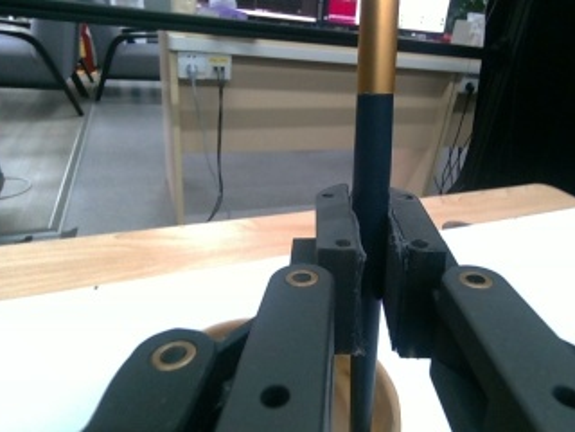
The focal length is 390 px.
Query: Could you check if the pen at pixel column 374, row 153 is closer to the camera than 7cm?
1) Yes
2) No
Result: 2) No
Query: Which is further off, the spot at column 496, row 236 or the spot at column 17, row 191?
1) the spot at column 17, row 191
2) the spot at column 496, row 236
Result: 1) the spot at column 17, row 191
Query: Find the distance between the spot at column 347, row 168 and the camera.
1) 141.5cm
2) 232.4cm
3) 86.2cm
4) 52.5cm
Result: 2) 232.4cm
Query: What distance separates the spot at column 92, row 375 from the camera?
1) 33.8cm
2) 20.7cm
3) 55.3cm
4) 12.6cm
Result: 2) 20.7cm
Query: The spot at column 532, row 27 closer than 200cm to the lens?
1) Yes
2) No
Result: 1) Yes
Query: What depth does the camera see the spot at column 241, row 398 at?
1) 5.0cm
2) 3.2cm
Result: 1) 5.0cm
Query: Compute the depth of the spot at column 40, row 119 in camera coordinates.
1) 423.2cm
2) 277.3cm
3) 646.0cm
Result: 2) 277.3cm
